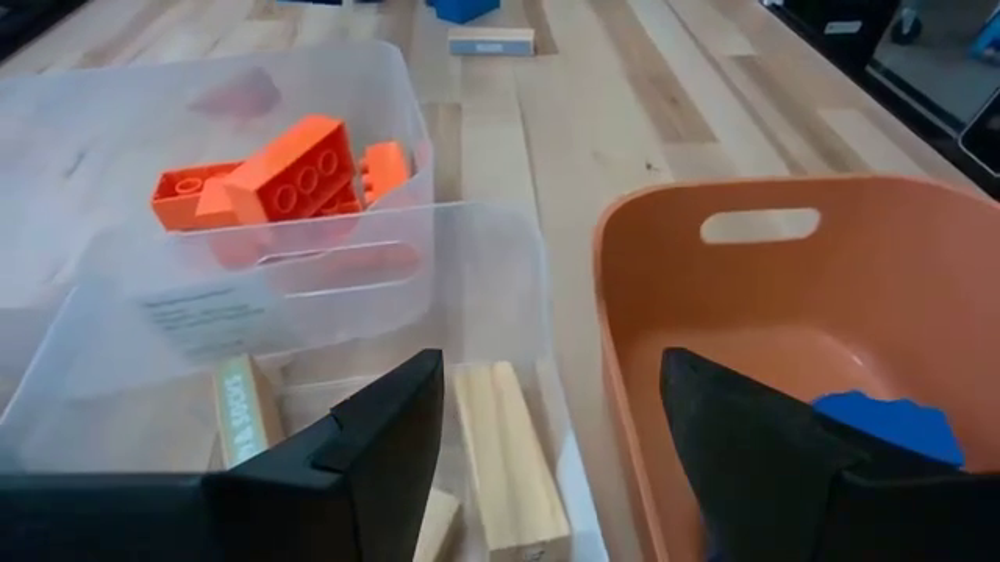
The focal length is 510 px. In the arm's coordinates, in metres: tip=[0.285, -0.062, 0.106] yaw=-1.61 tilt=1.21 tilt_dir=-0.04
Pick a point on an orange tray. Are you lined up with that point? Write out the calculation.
Orange tray: at (686, 297)
Where the gripper would land if lowered straight down: (539, 516)
Gap right in the image ≈ 0.065 m
Gap up in the image ≈ 0.086 m
Image right, in the arm's axes = (cos(yaw), sin(yaw)) = (cos(-1.61), sin(-1.61)) = (-0.039, -0.999)
Image up, in the arm's axes = (-sin(yaw), cos(yaw)) = (0.999, -0.039)
Move = gap right × image right + gap up × image up = 0.065 × (-0.039, -0.999) + 0.086 × (0.999, -0.039) = (0.083, -0.068) m
Goal = tip + move = (0.285, -0.062) + (0.083, -0.068) = (0.368, -0.130) m
Distance to move = √(0.083² + (-0.068)²) = 0.107 m
Lined up (within 0.02 m)? 0.107 ≥ 0.02, so no
